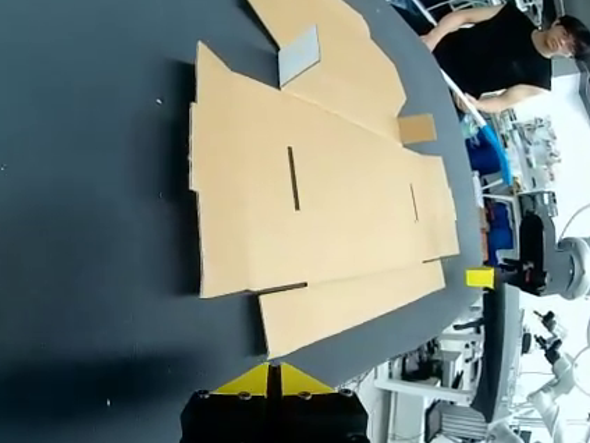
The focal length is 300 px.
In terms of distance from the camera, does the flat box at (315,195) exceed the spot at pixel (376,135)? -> no
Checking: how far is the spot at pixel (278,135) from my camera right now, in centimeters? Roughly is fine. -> Maybe 19 cm.
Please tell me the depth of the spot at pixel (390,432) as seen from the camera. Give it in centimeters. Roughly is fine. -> 145 cm or so.
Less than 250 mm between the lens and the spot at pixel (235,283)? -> yes
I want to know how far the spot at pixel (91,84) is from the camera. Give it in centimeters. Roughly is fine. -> Looks like 11 cm.
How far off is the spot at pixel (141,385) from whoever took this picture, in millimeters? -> 103 mm from the camera.
